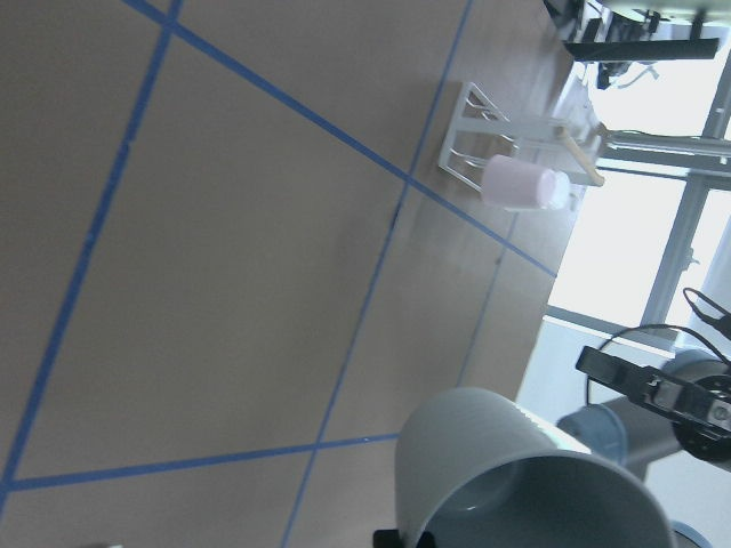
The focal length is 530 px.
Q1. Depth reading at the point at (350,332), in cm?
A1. Approximately 72.9 cm

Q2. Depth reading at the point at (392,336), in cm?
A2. Approximately 82.1 cm

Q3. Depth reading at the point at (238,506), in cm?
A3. Approximately 63.9 cm

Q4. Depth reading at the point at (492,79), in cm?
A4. Approximately 85.7 cm

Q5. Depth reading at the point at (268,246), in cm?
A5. Approximately 57.2 cm

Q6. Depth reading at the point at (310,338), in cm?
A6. Approximately 66.6 cm

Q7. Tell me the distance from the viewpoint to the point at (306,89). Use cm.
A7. Approximately 55.8 cm

